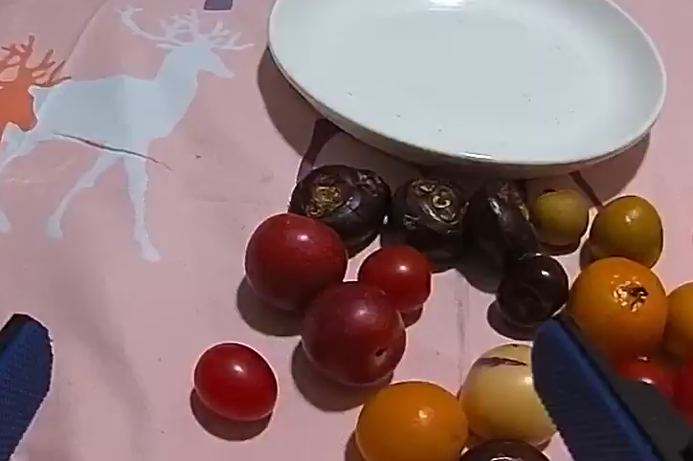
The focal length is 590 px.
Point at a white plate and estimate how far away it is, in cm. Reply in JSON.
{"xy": [439, 55], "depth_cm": 38.4}
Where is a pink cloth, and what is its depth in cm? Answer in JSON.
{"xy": [173, 138], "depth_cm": 33.4}
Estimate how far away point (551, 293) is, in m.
0.22
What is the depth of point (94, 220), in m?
0.28
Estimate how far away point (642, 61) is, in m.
0.34
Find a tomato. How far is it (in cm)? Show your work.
Pixel: (296, 254)
Edge pixels: (251, 288), (331, 229)
Size in pixels = √((331 − 251)² + (288 − 229)²) = 99 px
True size ≈ 4.0 cm
Depth = focal length × true size ÷ size in pixels = 590 × 4.0 ÷ 99 = 23.8 cm
